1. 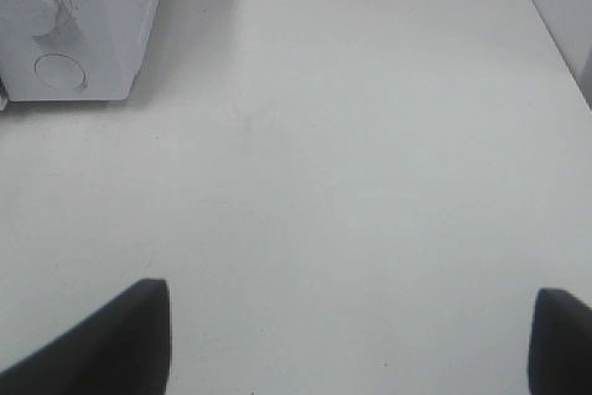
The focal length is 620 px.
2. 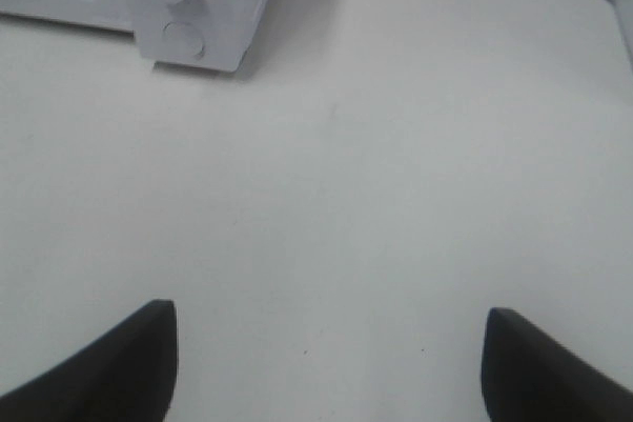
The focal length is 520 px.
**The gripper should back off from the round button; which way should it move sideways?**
Right

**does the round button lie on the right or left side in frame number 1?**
Left

